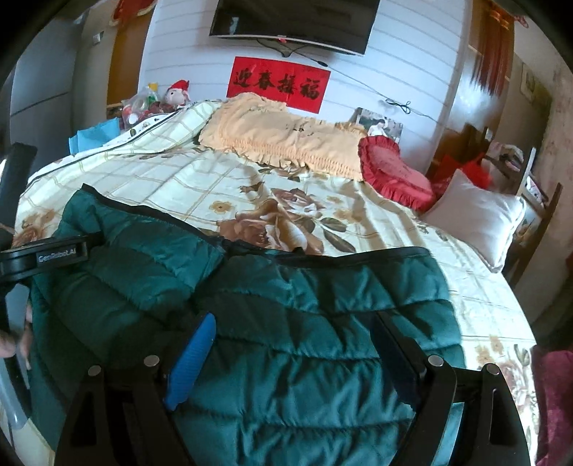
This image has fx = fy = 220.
The spot at pixel <399, 412> is at a depth of 9.8 cm.
Looking at the spot at pixel <220, 183> and the spot at pixel <280, 114>, the camera sits closer to the spot at pixel <220, 183>.
As far as I can tell, the spot at pixel <286, 82> is 93.7 cm from the camera.
Weighing the spot at pixel <377, 74> against the spot at pixel <321, 249> for camera distance, the nearer is the spot at pixel <321, 249>.
The distance from the camera to the spot at pixel <275, 417> is 9.4 cm.
The distance of the spot at pixel <275, 417> from the spot at pixel <280, 114> is about 100.6 cm.
The estimated distance from the spot at pixel <286, 82> to the spot at pixel <321, 249> is 98.8 cm.
